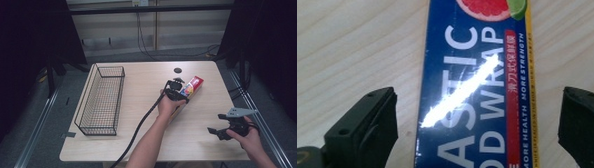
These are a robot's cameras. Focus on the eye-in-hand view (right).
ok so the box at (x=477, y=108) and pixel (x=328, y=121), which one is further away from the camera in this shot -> pixel (x=328, y=121)
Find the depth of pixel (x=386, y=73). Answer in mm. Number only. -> 146
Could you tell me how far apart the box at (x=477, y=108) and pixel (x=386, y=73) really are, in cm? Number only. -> 7
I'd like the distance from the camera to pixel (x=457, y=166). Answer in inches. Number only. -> 4
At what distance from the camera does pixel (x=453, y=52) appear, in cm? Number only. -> 10
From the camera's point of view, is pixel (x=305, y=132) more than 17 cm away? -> No.
